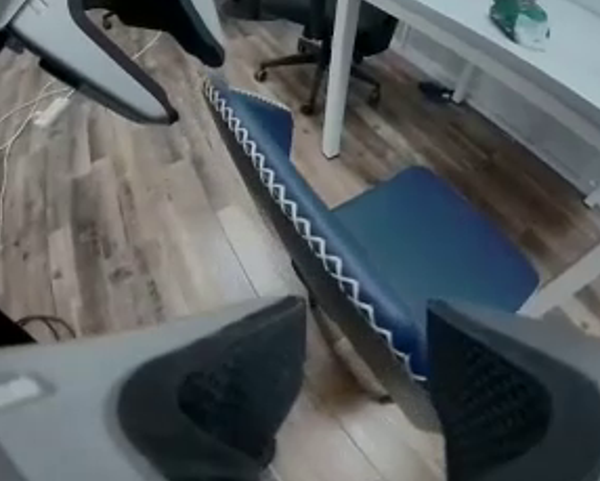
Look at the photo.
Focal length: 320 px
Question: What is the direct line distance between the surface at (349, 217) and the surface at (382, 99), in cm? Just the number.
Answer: 115.2

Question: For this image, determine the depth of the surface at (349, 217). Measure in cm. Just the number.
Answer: 64.5

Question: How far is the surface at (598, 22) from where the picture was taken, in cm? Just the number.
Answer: 63.9

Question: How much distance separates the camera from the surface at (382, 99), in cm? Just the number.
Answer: 150.7

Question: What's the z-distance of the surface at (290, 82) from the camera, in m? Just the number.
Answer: 1.555

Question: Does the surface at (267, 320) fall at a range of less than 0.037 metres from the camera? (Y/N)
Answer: N.

